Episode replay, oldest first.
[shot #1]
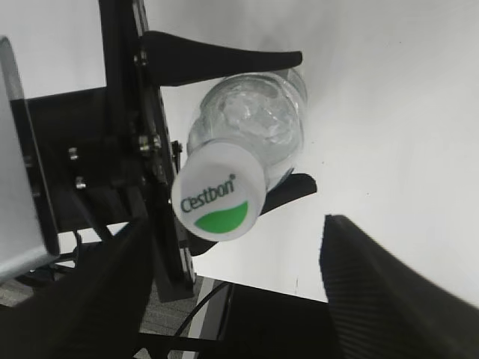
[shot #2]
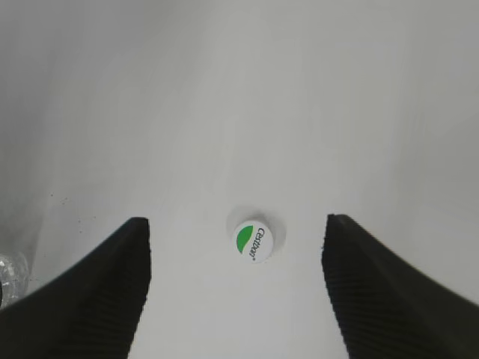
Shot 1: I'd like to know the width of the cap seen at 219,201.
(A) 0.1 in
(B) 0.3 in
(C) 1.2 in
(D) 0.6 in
C

